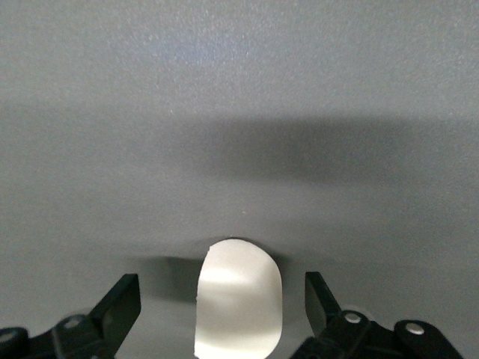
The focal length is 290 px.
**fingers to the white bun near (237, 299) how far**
3.1 cm

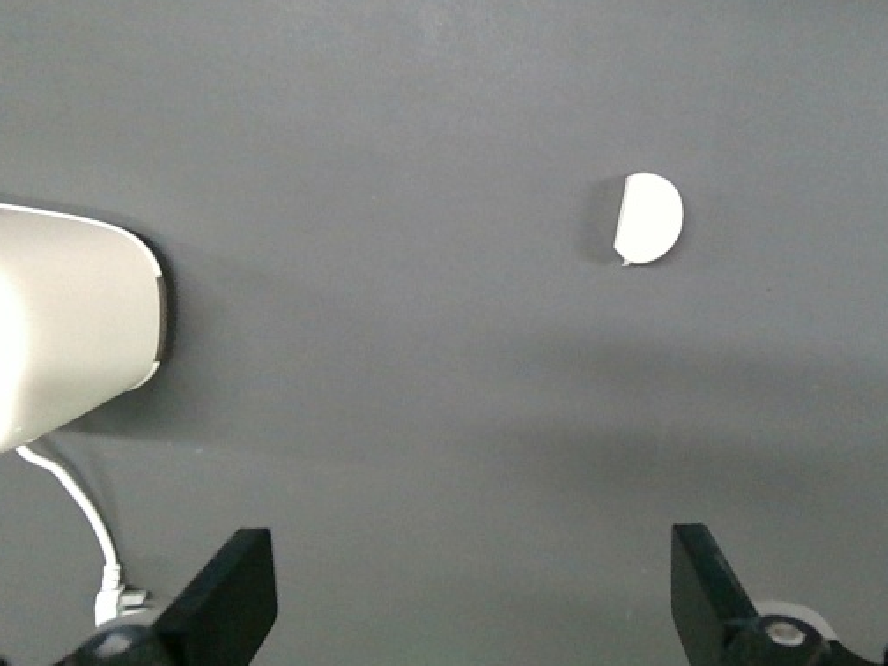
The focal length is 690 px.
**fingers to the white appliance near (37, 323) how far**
35.7 cm

